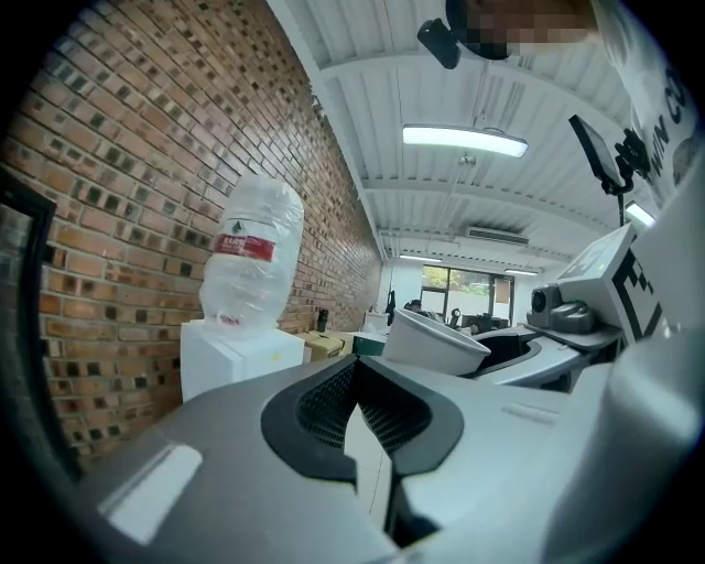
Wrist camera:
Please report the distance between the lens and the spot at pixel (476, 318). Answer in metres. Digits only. 3.65
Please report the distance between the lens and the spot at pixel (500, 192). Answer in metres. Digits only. 1.83
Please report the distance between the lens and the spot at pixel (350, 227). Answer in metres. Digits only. 2.06
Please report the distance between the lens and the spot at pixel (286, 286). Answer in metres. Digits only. 0.48
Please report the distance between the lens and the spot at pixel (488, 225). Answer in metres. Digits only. 2.78
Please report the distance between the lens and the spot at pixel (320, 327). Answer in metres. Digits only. 1.35
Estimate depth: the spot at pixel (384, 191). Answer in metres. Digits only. 2.37
